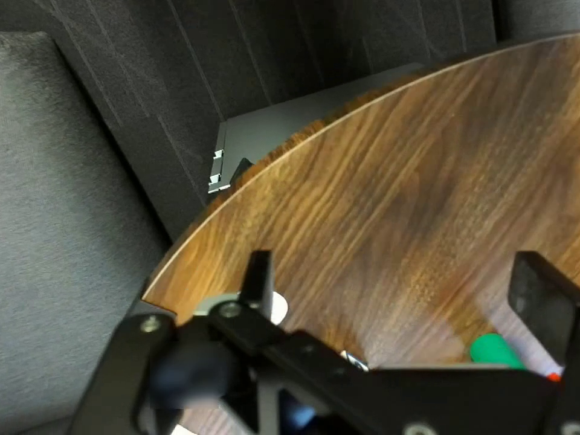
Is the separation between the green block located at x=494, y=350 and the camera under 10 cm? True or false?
False
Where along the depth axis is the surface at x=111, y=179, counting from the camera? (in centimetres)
About 105.0 cm
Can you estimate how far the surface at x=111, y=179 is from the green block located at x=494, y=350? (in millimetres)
About 938 mm
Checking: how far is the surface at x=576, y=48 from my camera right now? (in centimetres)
About 25.2 cm
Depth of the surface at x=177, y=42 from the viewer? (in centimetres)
About 118.3 cm
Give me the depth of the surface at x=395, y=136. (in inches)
About 10.4 in
